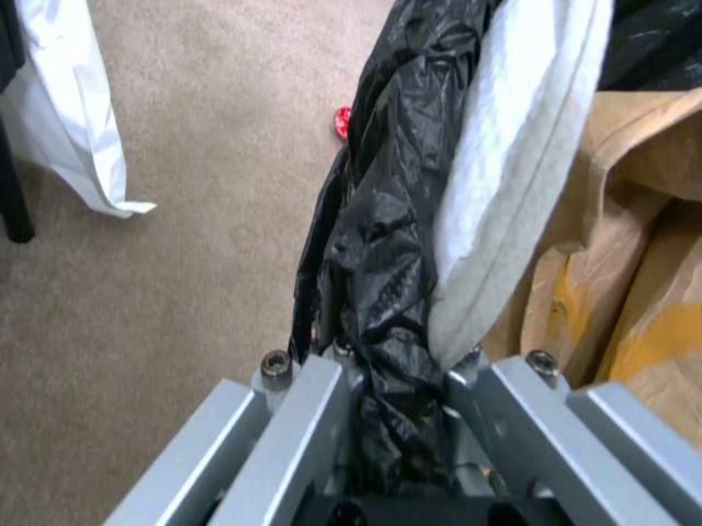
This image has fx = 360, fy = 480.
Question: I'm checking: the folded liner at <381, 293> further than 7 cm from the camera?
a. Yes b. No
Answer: a

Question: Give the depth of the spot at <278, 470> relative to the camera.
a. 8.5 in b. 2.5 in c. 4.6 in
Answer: b

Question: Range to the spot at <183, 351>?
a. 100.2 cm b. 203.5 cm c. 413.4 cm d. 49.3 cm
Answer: d

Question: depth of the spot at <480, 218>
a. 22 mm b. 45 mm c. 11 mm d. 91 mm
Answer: d

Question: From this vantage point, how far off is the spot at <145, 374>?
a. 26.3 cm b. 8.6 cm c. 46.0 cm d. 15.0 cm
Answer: c

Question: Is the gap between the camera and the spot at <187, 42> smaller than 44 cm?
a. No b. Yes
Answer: a

